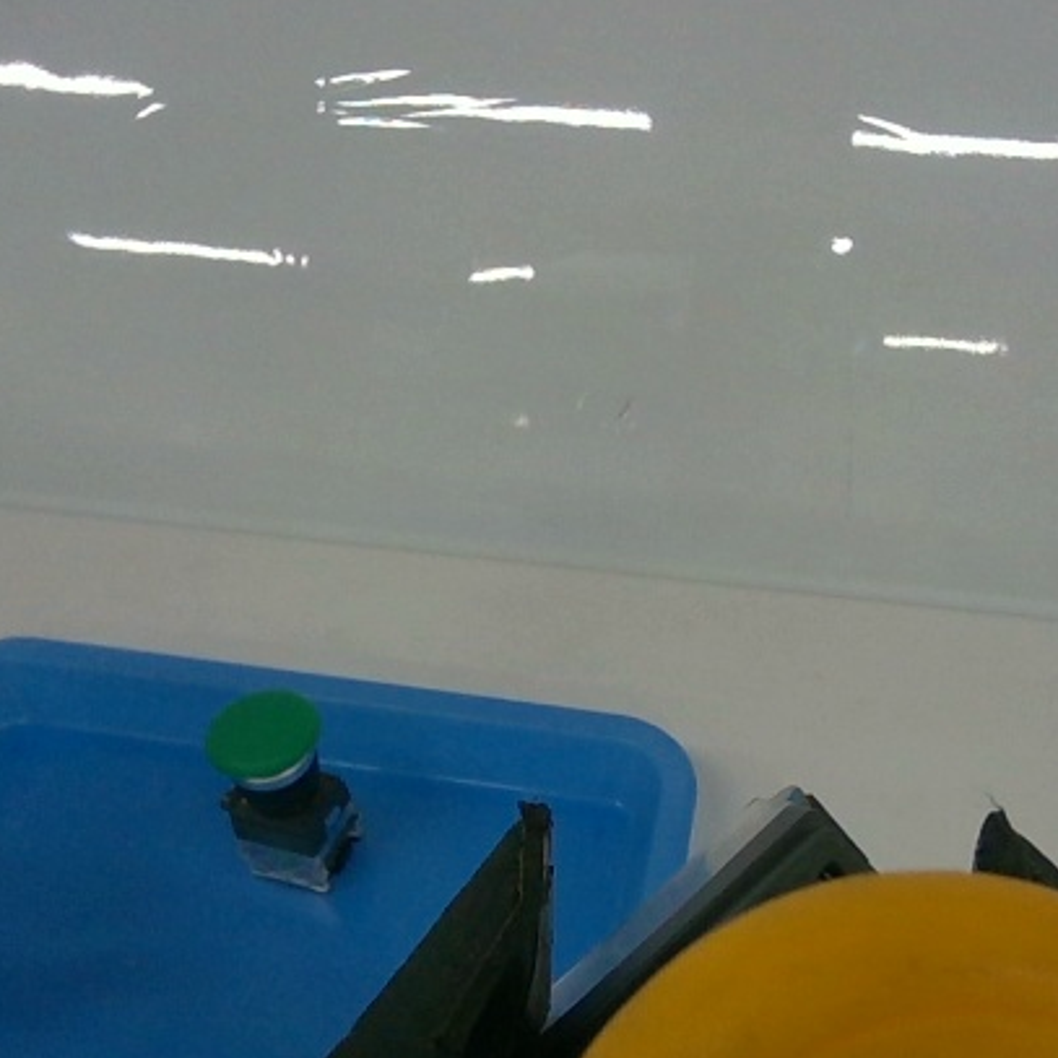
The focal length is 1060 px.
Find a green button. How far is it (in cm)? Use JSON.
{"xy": [263, 736], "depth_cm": 35.4}
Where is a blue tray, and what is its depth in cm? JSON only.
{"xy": [123, 996], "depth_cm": 36.4}
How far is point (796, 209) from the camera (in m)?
0.491
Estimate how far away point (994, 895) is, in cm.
7.8
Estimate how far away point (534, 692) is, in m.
0.481
